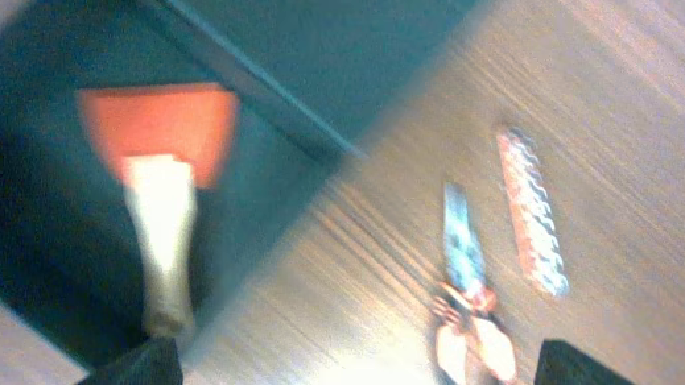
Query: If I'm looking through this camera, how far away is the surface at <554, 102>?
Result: About 34.9 cm
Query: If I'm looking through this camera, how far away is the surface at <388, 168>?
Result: About 33.1 cm
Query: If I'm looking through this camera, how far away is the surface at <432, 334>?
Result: About 32.1 cm
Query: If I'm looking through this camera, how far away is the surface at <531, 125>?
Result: About 34.5 cm
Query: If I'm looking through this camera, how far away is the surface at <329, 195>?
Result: About 32.5 cm
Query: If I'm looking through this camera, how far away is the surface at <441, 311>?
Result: About 32.4 cm
